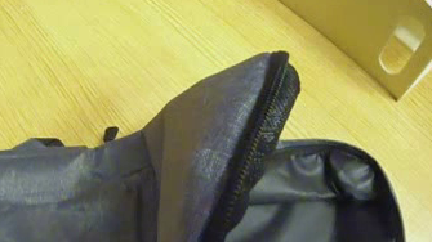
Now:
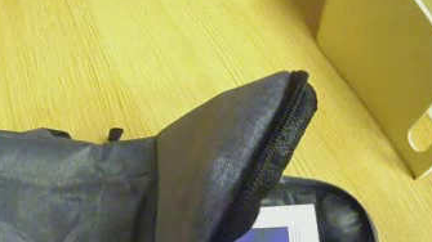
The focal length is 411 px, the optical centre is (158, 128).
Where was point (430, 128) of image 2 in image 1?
[399, 48]
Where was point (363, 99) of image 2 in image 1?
[325, 33]
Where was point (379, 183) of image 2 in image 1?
[364, 113]
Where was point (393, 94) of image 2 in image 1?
[354, 23]
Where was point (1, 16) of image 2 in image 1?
out of view
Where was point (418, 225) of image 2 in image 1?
[412, 145]
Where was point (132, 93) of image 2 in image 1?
[97, 86]
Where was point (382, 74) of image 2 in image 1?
[338, 9]
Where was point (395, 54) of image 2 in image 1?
out of view
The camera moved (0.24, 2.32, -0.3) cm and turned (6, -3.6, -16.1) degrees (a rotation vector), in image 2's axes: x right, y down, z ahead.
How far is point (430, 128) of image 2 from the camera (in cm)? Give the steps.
Match in image 1: (399, 48)
Lens distortion: too large to triangulate
Depth by eye ≈ 37.4 cm
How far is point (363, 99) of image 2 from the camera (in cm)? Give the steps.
Match in image 1: (325, 33)
Lens distortion: too large to triangulate
Depth by eye ≈ 40.4 cm
